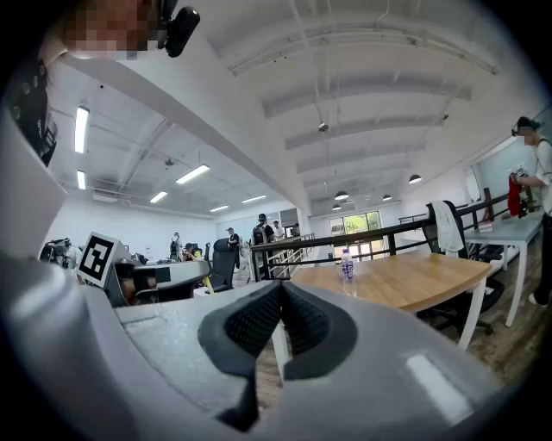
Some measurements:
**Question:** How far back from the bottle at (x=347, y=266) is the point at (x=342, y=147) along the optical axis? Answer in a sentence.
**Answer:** Compared with the bottle at (x=347, y=266), the point at (x=342, y=147) is farther from the lens by 3.33 meters.

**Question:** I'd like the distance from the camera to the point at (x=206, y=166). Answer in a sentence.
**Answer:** From the lens, the point at (x=206, y=166) is about 2.79 meters away.

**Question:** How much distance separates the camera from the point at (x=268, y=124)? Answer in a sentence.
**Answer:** From the viewpoint of this photo, the point at (x=268, y=124) is 2.68 meters away.

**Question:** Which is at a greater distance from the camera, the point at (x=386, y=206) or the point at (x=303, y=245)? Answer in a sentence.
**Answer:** In terms of distance to the camera, between the point at (x=386, y=206) and the point at (x=303, y=245) the larger belongs to the point at (x=386, y=206).

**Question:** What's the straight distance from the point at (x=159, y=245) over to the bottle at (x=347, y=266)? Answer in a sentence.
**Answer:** Taking depth into account, the point at (x=159, y=245) and the bottle at (x=347, y=266) are 6.99 meters apart.

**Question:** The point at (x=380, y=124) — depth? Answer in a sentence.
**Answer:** In this image, the depth of the point at (x=380, y=124) is roughly 2.87 meters.

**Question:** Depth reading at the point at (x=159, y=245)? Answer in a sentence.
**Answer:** The distance from the camera to the point at (x=159, y=245) is 4.61 meters.

